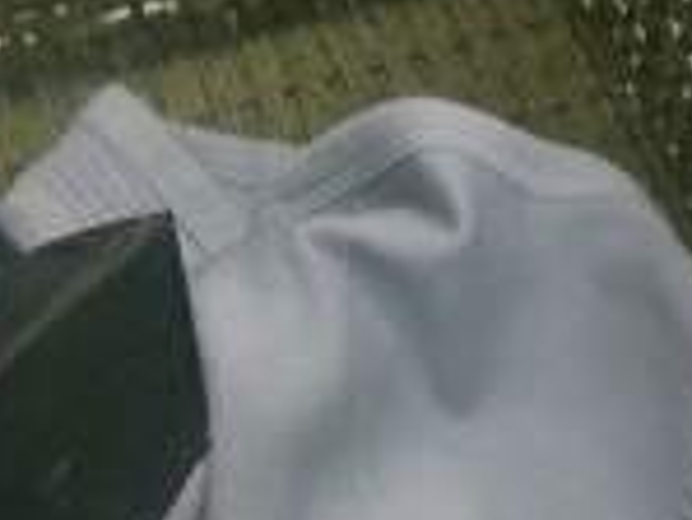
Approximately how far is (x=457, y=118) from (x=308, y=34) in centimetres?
10.6

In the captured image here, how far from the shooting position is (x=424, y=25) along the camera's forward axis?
1.000 feet

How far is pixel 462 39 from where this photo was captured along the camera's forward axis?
0.987 feet

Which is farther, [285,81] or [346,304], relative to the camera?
[285,81]

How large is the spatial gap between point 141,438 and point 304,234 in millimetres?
115

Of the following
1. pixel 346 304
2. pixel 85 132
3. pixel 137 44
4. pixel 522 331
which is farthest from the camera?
pixel 137 44

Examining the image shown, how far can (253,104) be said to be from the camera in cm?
29.6

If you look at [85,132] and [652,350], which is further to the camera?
[85,132]

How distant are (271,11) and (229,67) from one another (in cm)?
2.3

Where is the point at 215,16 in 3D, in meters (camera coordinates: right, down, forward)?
(-0.035, -0.069, 0.311)

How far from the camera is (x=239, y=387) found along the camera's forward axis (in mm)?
184

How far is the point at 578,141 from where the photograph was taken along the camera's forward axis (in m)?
0.28

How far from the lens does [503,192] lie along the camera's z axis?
215mm

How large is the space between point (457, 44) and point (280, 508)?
0.17 m

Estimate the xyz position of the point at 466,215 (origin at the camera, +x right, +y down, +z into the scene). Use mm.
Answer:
(24, -9, 202)

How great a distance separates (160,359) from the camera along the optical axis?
92 millimetres

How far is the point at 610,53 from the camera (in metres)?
0.28
